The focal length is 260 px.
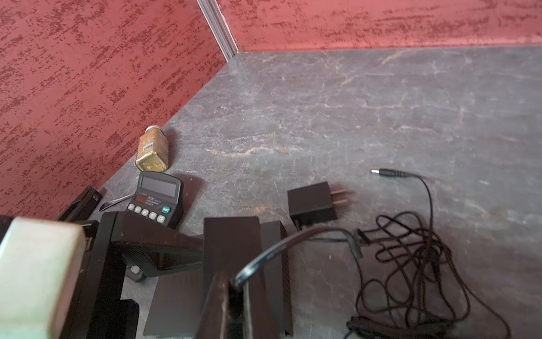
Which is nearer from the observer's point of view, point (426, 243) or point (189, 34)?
point (426, 243)

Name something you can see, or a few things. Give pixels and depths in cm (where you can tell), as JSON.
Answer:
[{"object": "switch", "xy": [175, 306], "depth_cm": 28.5}, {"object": "cable", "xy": [269, 254]}, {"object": "power adapter", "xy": [311, 203], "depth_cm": 30.5}]

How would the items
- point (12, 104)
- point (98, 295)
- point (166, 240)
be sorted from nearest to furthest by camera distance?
point (98, 295)
point (166, 240)
point (12, 104)

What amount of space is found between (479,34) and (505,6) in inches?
1.73

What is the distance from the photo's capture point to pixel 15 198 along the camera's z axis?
47.8 centimetres

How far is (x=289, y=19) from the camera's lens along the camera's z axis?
572 millimetres

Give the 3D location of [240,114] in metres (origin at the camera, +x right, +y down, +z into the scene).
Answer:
(-0.066, -0.108, 0.517)

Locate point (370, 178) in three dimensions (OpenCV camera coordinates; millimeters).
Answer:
(114, 7, 330)

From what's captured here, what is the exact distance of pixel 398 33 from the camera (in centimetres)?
46.9

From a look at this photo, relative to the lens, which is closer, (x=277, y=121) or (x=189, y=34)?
(x=277, y=121)

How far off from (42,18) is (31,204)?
374 millimetres

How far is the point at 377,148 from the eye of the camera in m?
0.35

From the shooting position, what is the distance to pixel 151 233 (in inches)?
6.15

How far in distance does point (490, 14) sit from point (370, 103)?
188 mm

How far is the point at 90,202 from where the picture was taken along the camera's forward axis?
0.49m

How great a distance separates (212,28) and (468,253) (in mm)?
718

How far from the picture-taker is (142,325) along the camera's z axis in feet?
1.02

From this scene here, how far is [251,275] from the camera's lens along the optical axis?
88 millimetres
